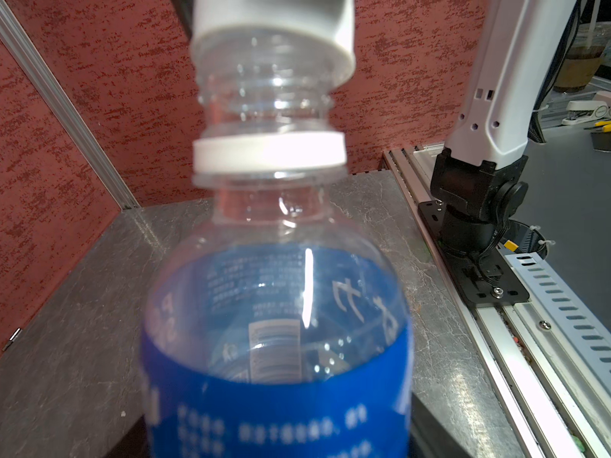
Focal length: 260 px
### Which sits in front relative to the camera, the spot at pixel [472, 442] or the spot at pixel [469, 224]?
The spot at pixel [472, 442].

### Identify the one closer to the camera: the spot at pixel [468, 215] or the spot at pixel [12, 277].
The spot at pixel [468, 215].

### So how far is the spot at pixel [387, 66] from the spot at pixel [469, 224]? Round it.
0.37 meters.

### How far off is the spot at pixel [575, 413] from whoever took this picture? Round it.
0.26 meters.

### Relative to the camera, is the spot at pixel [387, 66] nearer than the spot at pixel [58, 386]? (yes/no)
No.

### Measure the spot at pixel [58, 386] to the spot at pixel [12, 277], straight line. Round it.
0.26 meters.

